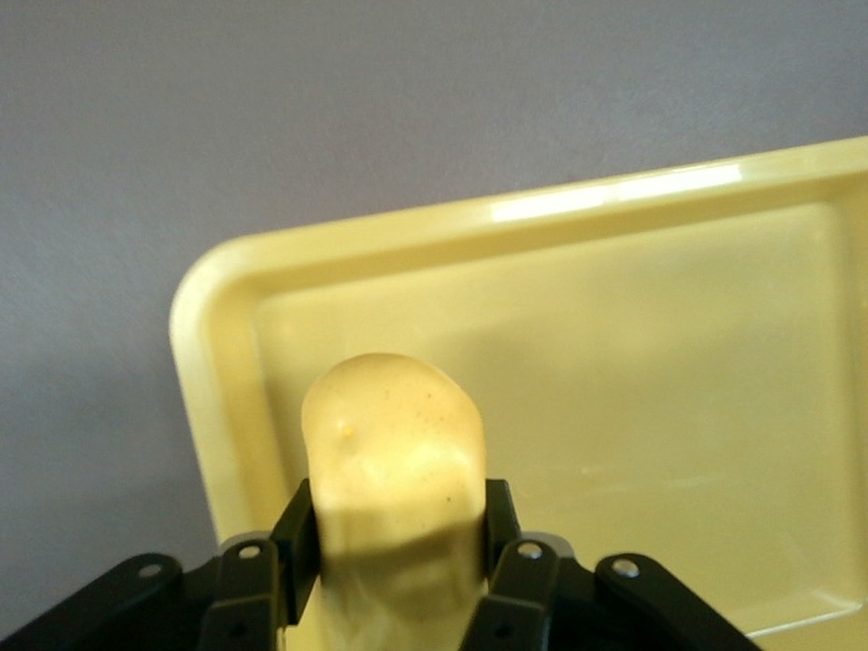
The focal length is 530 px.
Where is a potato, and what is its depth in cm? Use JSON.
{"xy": [393, 467], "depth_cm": 13.4}
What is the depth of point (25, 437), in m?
0.22
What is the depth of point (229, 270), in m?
0.21
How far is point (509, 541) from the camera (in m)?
0.12
